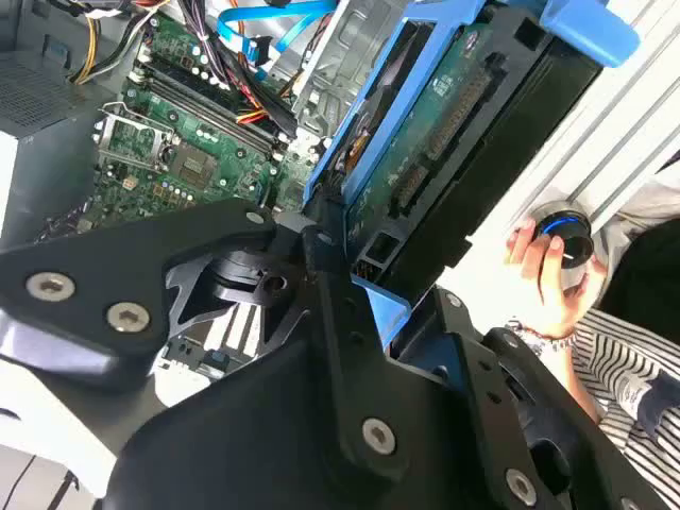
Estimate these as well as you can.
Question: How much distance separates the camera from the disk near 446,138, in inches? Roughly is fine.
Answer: ~4 in

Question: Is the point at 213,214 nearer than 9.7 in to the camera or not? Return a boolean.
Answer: true

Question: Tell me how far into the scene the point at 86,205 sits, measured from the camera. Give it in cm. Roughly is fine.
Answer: ~48 cm

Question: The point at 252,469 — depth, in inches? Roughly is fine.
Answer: ~2 in

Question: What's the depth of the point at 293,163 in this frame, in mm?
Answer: ~446 mm

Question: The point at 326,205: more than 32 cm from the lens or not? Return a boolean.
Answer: false

